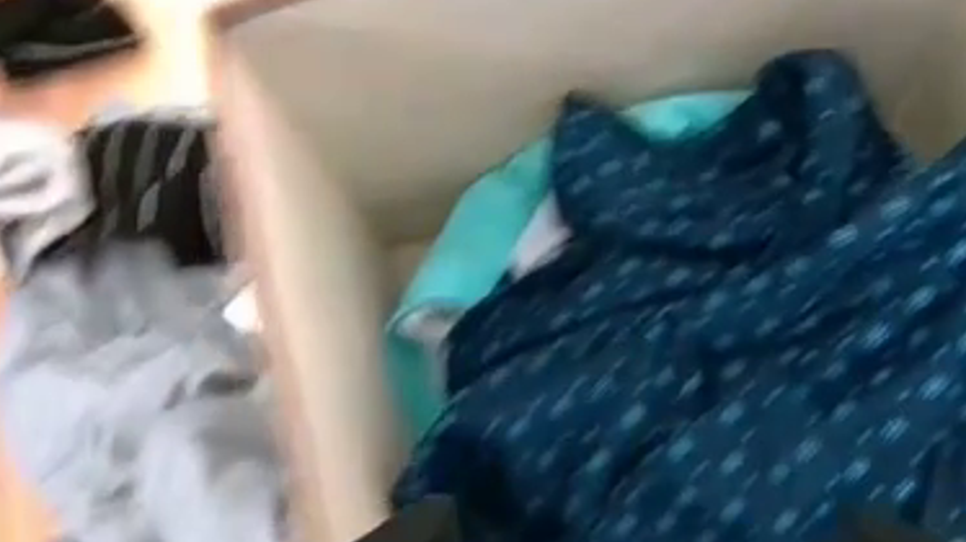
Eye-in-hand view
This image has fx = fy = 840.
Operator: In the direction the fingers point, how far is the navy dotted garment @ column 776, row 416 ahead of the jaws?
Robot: 4.9 inches
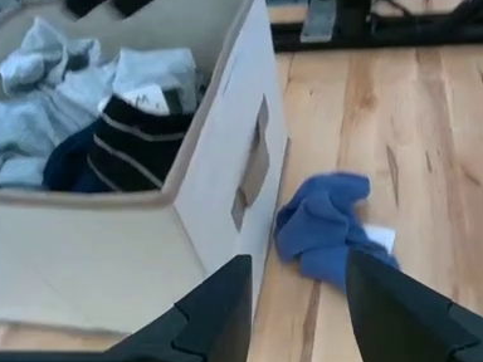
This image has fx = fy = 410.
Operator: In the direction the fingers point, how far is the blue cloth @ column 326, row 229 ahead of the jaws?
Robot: 10.8 inches
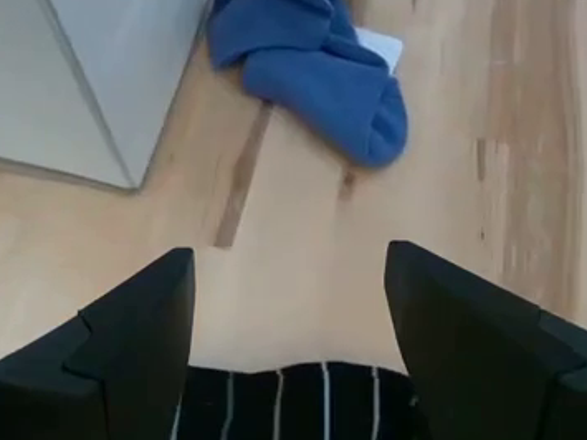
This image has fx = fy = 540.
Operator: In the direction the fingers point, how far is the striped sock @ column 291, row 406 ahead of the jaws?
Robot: 3.4 inches
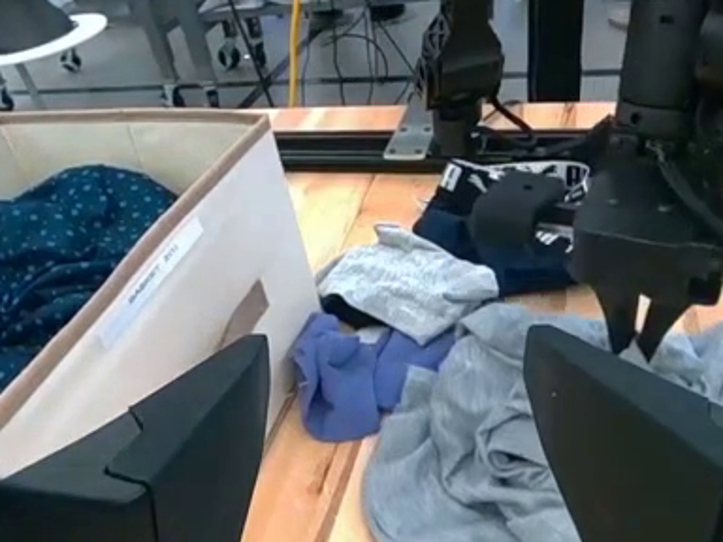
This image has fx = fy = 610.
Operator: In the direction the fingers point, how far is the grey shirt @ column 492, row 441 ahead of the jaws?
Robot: 9.3 inches
